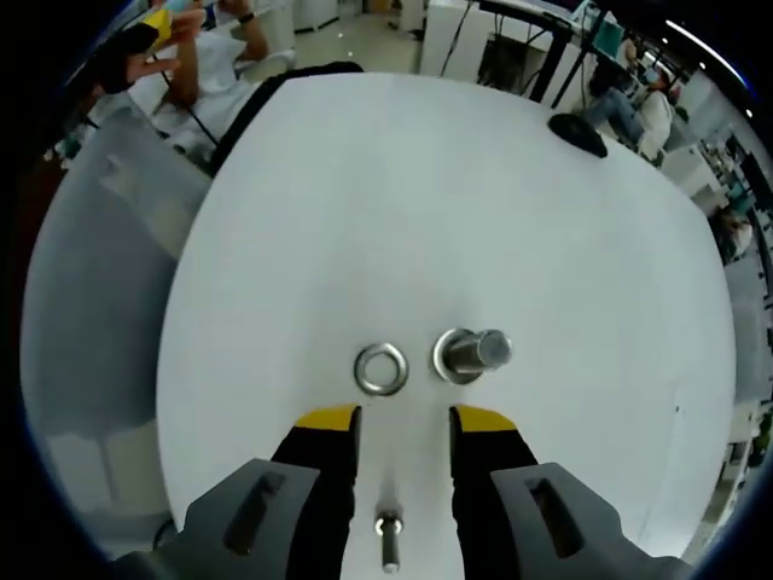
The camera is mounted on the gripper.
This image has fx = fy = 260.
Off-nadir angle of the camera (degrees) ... 19
